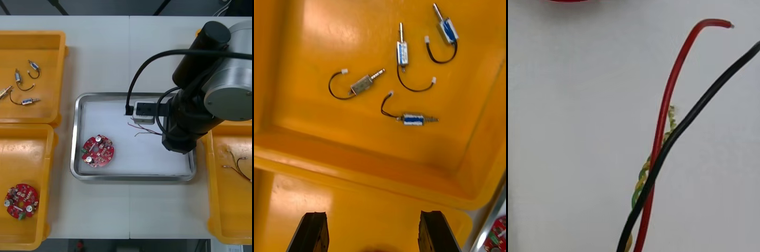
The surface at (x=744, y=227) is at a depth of 200mm.
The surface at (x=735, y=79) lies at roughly 200mm from the camera.
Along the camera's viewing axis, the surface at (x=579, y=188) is 207mm out.
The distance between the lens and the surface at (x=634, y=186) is 205mm.
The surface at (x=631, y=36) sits 204mm from the camera.
